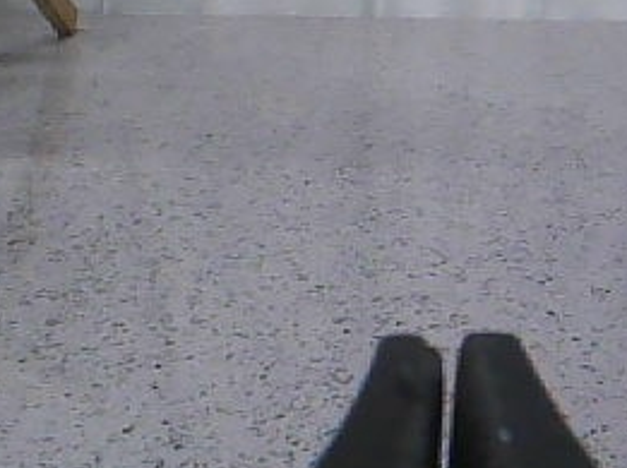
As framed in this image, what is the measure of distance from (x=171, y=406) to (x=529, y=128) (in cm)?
26.7

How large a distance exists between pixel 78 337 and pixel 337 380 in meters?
0.09

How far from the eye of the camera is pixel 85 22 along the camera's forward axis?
30.63 inches

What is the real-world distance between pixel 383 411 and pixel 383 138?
18.09 inches

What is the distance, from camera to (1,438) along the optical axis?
1.110ft

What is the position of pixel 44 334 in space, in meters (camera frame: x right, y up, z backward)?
(-0.083, -0.030, -0.390)

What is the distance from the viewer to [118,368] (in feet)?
1.21

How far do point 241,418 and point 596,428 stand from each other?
97 mm

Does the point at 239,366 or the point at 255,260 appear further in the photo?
the point at 255,260

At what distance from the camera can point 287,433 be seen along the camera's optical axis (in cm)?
33.0

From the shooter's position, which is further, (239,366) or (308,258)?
(308,258)

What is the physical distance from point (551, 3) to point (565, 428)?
2.280ft

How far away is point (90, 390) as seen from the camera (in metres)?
0.36

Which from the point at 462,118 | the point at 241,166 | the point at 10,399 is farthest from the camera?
the point at 462,118

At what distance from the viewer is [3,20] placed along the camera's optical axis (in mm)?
793

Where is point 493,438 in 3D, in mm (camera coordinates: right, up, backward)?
(14, -15, -91)

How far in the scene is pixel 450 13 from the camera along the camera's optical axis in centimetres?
77.4

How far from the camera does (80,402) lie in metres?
0.35

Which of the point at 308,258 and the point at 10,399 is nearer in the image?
the point at 10,399

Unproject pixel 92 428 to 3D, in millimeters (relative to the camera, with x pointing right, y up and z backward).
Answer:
(-58, -51, -339)

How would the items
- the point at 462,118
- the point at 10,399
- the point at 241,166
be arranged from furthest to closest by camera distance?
the point at 462,118
the point at 241,166
the point at 10,399

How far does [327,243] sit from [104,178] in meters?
0.12

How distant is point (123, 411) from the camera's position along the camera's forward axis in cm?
34.6
